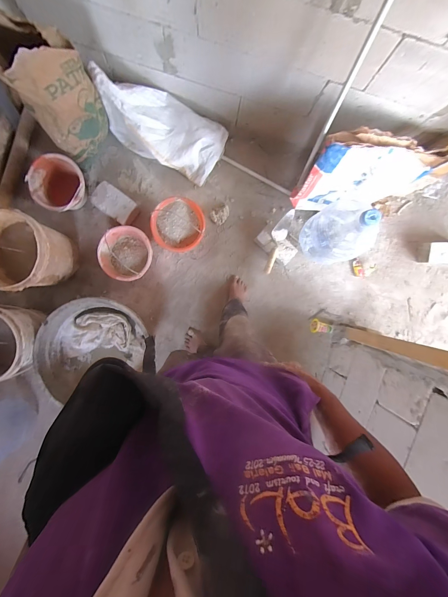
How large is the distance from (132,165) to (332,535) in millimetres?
1398

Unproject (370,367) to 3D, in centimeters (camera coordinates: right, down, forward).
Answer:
(55.0, 26.5, 103.7)

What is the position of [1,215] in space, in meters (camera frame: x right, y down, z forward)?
(-0.819, -0.301, 0.944)

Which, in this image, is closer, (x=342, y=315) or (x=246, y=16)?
(x=246, y=16)

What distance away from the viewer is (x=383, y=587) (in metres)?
0.15

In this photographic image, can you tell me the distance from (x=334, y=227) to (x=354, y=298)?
381mm

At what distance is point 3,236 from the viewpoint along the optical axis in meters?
1.00

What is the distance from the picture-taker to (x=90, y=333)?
1159 millimetres

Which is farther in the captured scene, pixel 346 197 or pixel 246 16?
pixel 346 197

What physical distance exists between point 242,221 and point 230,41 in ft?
2.05

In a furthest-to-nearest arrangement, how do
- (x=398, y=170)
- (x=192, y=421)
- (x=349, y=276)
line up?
(x=349, y=276) → (x=398, y=170) → (x=192, y=421)

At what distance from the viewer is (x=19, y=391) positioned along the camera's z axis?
48.99 inches

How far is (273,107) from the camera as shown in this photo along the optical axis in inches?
42.69

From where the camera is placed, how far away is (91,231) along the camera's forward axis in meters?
1.25

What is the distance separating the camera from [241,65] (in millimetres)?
923

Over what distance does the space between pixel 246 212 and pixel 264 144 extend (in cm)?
30.2

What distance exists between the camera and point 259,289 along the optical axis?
1284 mm

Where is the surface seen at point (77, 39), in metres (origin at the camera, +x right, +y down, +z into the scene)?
(-0.500, -0.874, 0.909)

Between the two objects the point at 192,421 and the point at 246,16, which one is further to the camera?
the point at 246,16

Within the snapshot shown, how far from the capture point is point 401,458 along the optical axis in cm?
77.4

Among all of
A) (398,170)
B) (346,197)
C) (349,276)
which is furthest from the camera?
(349,276)

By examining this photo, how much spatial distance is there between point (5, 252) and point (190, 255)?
75.6cm

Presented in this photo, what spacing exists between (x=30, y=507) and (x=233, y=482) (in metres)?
0.21
